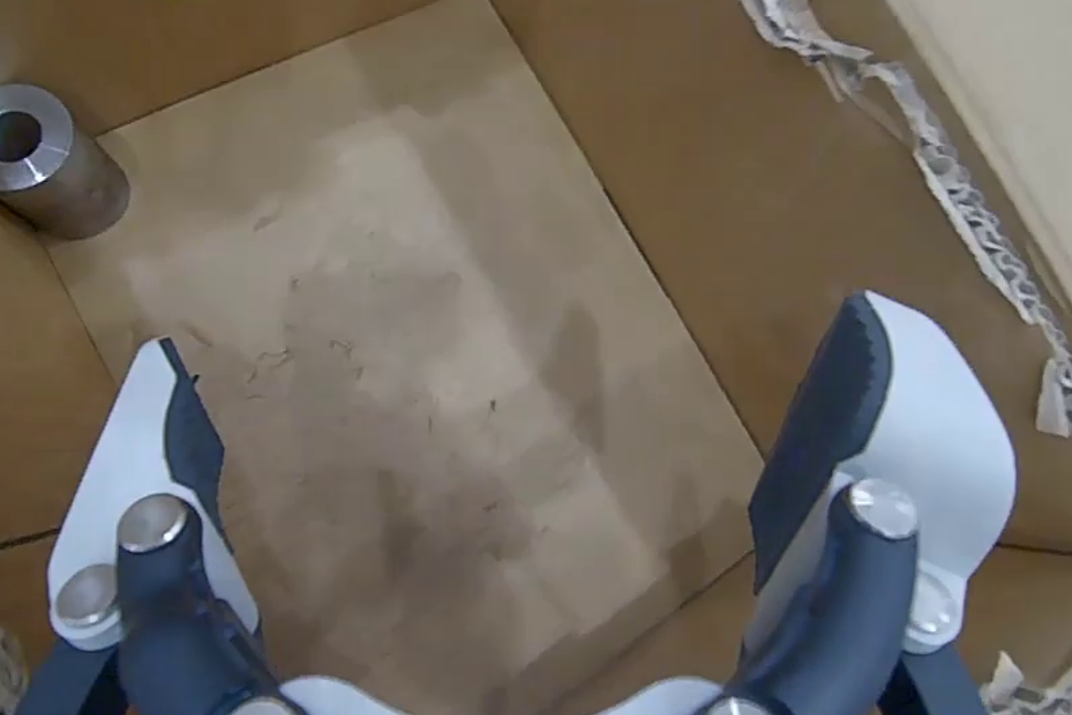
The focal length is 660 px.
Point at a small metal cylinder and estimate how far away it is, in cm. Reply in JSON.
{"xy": [19, 143], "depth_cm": 21.9}
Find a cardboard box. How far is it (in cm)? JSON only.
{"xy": [499, 228], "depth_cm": 29.2}
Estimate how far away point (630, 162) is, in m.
0.281
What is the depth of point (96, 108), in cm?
25.0
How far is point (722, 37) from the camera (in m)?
0.204
